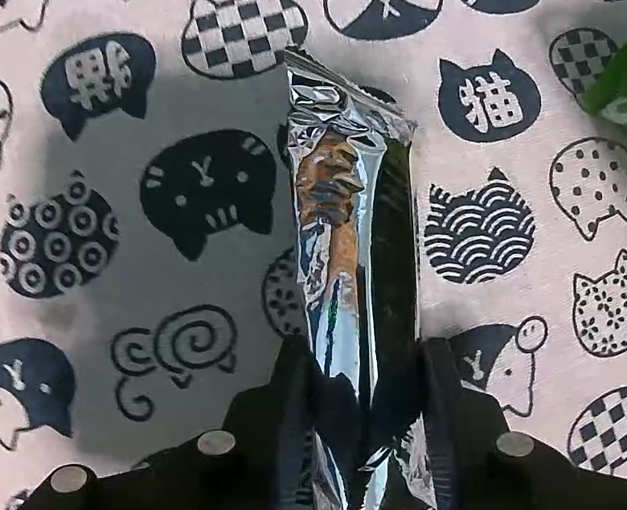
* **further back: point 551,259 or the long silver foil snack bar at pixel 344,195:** Point 551,259.
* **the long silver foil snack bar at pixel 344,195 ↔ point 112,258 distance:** 7 cm.
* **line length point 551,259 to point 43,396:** 17 cm.
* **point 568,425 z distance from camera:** 15 cm.
